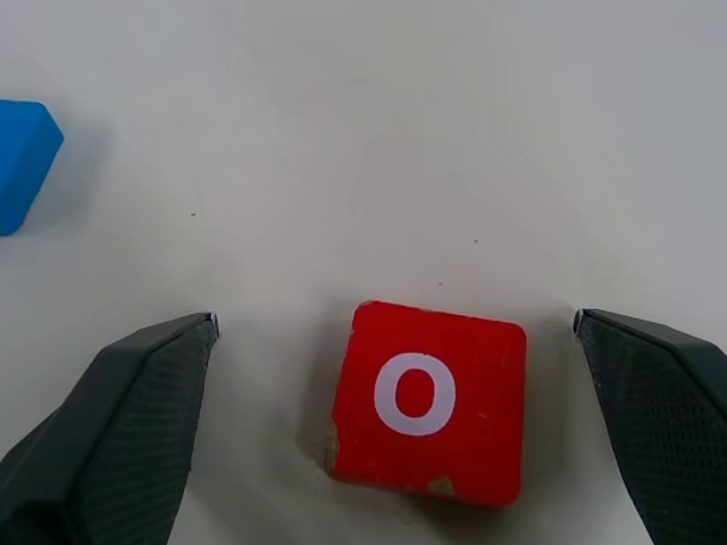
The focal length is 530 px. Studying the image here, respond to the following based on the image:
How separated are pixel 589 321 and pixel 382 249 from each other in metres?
0.045

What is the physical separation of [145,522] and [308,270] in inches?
2.29

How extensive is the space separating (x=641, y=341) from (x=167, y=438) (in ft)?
0.234

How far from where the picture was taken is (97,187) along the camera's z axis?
0.410 feet

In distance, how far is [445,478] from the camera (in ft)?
0.275

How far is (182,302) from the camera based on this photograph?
0.110m

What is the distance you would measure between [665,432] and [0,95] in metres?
0.163

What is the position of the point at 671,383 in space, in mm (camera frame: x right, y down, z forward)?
(41, 15, 70)

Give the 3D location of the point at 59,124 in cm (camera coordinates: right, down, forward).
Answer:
(-7.5, -3.7, 13.2)

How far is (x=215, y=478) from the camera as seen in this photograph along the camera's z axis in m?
0.093

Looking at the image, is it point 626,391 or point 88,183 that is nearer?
point 626,391

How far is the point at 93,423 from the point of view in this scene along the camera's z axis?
6.1 cm

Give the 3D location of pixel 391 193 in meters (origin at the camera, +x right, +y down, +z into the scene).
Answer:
(0.007, -0.018, 0.123)

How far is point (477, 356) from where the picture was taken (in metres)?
0.093

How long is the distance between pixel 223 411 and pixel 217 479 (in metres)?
0.012

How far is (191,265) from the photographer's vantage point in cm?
11.4

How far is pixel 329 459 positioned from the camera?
0.086 meters

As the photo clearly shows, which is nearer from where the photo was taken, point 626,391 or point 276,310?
point 626,391

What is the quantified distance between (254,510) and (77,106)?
10.8 cm

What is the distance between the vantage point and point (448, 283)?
113 mm

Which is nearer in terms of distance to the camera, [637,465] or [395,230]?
[637,465]
